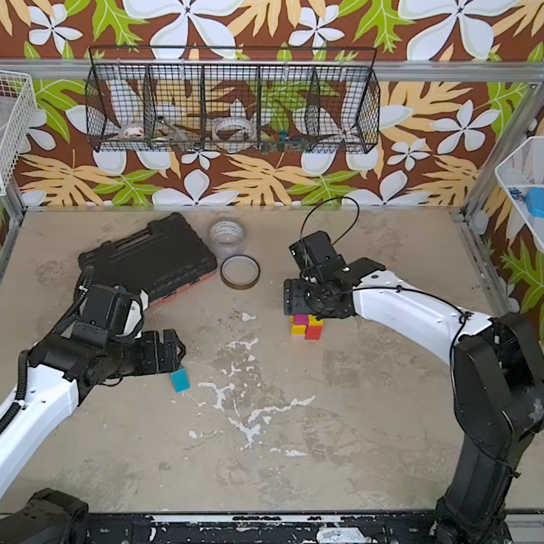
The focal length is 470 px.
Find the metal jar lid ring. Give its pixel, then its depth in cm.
(236, 268), 110.5 cm
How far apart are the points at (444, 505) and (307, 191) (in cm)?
78.3
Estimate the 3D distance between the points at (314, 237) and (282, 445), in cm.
38.9
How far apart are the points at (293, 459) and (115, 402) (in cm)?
34.7
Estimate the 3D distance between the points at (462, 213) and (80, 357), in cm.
108.9
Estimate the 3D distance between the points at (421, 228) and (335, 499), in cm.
71.1
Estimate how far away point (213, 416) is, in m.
0.891
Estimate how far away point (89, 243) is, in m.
1.154
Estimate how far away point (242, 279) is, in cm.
108.3
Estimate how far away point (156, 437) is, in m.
0.867
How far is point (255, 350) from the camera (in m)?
0.979
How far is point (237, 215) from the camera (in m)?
1.223
